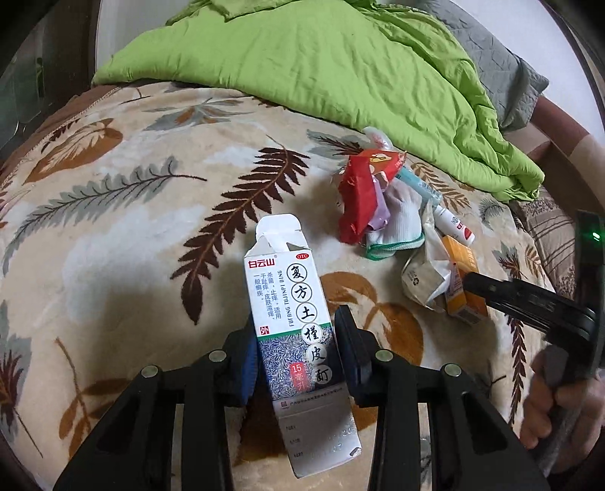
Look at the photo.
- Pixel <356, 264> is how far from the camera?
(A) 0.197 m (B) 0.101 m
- (A)
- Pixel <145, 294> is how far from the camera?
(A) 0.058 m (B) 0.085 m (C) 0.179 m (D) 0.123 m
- (D)
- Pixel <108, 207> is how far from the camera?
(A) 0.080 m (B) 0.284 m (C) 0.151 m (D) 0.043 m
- (C)
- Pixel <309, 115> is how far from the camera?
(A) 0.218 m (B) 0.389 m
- (B)
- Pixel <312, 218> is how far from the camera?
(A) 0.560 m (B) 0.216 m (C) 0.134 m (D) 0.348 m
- (B)
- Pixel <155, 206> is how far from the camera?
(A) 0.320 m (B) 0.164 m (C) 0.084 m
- (B)
